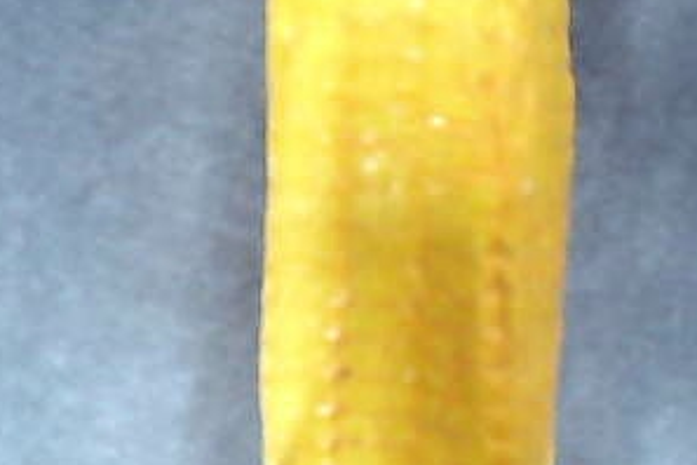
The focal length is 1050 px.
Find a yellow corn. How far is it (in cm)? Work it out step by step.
Location: (421, 90)
Edges: (267, 286), (560, 292)
Size in pixels = √((560 − 267)² + (292 − 286)²) = 293 px
Real size ≈ 3.4 cm
Distance from the camera = focal length × real size / size in pixels = 1050 × 3.4 / 293 = 12.2 cm
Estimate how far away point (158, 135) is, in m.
0.149
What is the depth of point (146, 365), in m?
0.157
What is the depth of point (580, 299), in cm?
14.9
